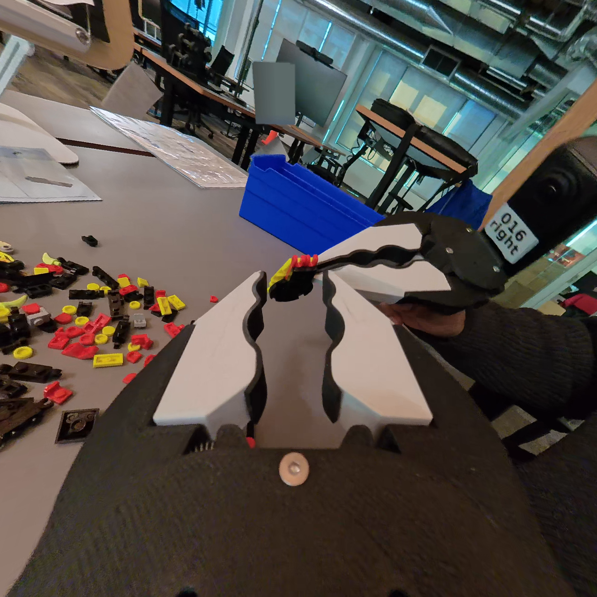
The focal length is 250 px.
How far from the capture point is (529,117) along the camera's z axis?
359.6 cm

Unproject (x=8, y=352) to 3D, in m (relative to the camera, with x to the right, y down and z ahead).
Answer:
(-0.176, 0.033, 0.152)

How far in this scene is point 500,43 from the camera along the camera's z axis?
134.00 inches

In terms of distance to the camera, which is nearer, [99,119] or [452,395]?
[452,395]

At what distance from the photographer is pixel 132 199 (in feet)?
1.11

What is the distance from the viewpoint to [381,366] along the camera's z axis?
7.8 centimetres

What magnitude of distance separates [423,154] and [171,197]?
152.8 centimetres

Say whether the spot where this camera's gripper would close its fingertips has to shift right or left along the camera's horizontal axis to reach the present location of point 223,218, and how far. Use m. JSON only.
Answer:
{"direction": "left", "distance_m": 0.127}

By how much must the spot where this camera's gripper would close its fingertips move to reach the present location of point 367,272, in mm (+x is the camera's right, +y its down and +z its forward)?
(46, -3, 14)

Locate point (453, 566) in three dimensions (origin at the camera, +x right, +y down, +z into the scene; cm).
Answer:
(2.4, 4.2, 3.9)

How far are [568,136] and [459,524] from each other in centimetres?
304.6

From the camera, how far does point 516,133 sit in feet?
13.28

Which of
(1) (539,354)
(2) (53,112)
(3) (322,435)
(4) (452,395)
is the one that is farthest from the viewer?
(2) (53,112)

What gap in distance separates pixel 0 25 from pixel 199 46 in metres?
2.39

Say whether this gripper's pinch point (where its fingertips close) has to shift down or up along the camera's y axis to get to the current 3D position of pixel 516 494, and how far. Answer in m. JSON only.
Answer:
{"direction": "down", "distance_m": 0.054}

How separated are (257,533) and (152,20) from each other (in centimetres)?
555.8

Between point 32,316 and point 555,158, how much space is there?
13.31 inches

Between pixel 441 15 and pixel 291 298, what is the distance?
18.539ft

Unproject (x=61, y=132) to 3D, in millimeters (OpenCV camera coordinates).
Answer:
(-360, -252, 381)

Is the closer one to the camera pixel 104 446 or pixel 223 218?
pixel 104 446

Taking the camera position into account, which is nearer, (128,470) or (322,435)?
(128,470)

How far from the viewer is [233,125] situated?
16.083 ft

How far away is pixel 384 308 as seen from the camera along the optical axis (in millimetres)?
248

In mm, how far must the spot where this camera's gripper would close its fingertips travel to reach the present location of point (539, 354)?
338

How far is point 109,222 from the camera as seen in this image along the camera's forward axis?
11.13 inches

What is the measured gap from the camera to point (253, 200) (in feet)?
1.43

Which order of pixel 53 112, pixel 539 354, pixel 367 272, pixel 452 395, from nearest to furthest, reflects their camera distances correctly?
pixel 452 395
pixel 367 272
pixel 539 354
pixel 53 112
